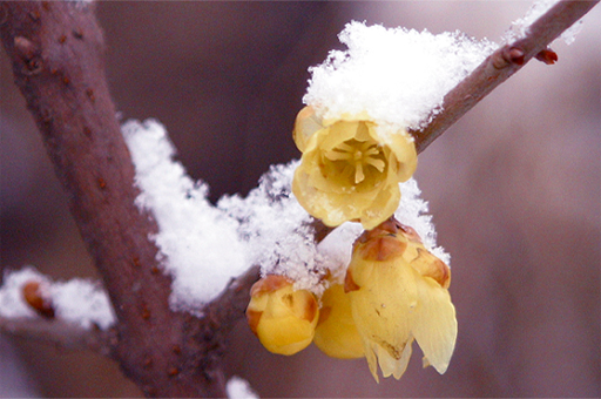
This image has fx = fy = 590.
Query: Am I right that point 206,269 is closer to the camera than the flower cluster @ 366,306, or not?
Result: No.
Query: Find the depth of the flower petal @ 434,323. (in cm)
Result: 9.7 cm.
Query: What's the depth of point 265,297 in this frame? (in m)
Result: 0.102 m.
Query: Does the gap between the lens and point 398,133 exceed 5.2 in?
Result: No.
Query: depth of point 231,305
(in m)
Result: 0.116 m.
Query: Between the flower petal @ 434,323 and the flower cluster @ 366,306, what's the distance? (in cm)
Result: 1.2 cm.
